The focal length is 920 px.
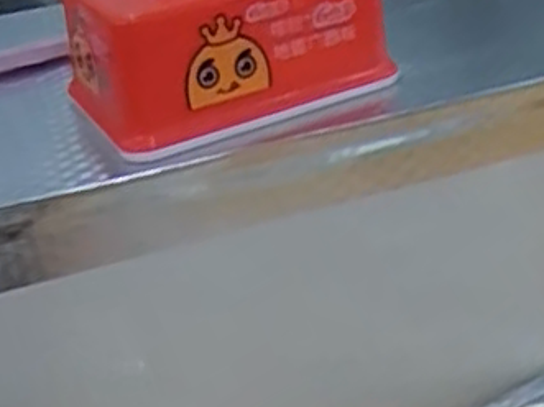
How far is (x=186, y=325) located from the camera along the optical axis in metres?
0.50

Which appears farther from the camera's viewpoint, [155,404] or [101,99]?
[155,404]

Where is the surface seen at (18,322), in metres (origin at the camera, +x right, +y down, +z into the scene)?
(-0.124, 0.058, 0.450)

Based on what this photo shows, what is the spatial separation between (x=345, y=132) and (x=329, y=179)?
0.085 ft

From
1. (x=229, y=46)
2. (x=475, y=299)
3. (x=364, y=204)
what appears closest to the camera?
(x=229, y=46)

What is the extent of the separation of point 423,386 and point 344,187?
0.16 m

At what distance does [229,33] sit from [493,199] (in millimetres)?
180

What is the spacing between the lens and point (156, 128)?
0.44 m

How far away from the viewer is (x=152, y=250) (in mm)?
455

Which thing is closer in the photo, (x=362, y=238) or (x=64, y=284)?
(x=64, y=284)

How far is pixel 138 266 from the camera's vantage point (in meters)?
0.46

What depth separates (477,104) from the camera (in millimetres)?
480

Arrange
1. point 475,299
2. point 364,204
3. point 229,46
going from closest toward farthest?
point 229,46 → point 364,204 → point 475,299

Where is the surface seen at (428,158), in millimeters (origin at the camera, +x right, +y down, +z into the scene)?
(81, -24, 484)

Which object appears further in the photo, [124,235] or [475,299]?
[475,299]

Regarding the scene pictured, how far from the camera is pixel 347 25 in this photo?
0.47 m

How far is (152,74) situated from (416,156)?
0.478ft

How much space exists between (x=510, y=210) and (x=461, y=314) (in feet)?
0.24

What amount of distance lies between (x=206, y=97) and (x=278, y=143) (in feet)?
0.15

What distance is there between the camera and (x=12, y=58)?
0.55m

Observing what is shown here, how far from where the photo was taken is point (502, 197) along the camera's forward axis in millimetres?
512

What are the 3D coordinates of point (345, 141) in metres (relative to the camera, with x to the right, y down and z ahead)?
(0.037, -0.031, 0.467)

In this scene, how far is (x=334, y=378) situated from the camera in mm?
554
